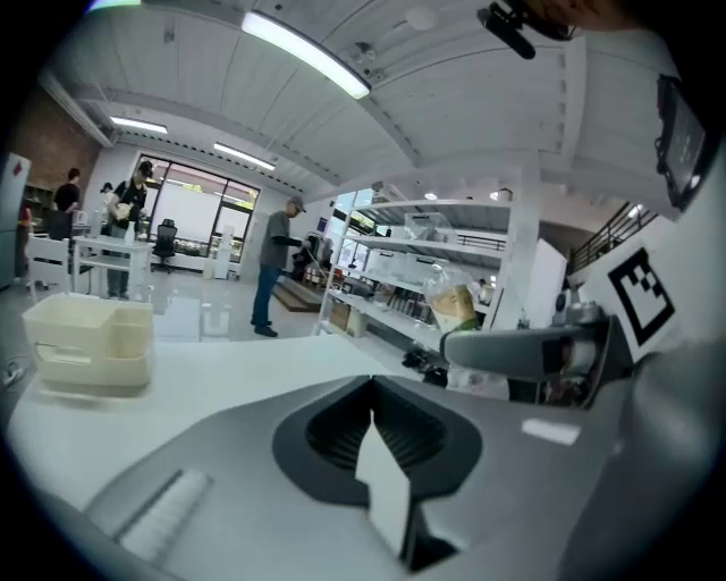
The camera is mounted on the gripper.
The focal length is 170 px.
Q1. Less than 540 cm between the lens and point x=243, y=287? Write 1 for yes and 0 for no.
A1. 1

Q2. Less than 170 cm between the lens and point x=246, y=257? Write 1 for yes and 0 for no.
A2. 0

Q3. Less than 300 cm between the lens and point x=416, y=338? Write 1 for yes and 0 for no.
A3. 1

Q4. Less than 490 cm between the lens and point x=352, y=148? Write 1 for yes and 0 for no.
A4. 1

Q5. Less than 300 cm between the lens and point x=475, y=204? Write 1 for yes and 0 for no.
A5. 1

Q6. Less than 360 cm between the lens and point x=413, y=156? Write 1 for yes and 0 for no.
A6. 1

